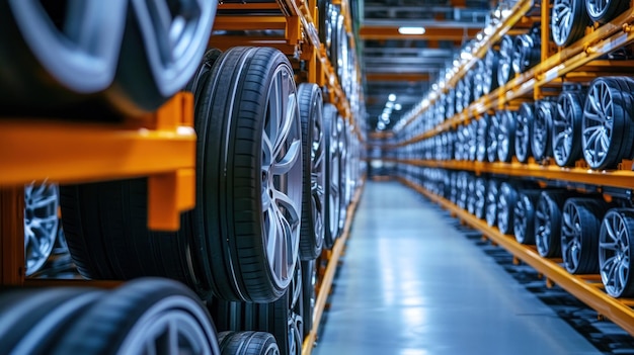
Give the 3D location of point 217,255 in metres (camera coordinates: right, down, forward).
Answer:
(-0.32, 0.25, 1.85)

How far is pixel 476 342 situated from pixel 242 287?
248 centimetres

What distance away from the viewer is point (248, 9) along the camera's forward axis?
307cm

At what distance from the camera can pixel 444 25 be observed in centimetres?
1180

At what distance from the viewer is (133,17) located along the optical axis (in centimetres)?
95

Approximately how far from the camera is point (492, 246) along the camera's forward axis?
26.6 ft

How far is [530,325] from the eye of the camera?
14.1 feet

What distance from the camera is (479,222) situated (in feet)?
26.5

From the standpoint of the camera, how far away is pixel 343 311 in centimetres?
475

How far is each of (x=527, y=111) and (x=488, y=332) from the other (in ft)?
8.17

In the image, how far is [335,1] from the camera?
237 inches

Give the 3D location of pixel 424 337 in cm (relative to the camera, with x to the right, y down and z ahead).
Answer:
(75, 112, 401)

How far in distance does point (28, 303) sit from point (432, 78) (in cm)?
1835

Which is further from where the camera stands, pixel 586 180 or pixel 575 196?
pixel 575 196

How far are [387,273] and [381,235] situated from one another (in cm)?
301

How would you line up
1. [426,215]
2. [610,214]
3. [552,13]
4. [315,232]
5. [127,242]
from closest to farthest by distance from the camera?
[127,242] < [315,232] < [610,214] < [552,13] < [426,215]

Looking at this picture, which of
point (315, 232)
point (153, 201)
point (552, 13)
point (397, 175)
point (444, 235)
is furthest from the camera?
point (397, 175)

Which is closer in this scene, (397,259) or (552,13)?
(552,13)

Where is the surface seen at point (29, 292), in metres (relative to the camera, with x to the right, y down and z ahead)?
(-0.55, 0.22, 1.09)

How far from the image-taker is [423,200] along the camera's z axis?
16641mm

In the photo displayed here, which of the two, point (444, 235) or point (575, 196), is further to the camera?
point (444, 235)

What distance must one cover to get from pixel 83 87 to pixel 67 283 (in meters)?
0.93

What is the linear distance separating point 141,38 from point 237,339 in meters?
1.45
